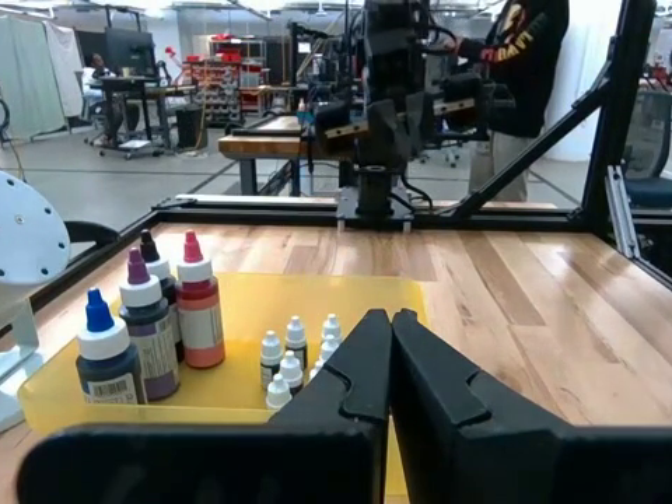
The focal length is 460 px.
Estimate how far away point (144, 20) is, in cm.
439.1
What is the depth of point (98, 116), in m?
4.494
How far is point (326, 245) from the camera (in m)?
0.679
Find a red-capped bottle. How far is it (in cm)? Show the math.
Pixel: (199, 286)
Edges: (191, 231), (205, 367)
Size in pixels = sqrt((205 - 191)^2 + (367 - 231)^2) = 137 px
True size ≈ 11.6 cm
Depth = focal length * true size / size in pixels = 460 * 11.6 / 137 = 38.9 cm
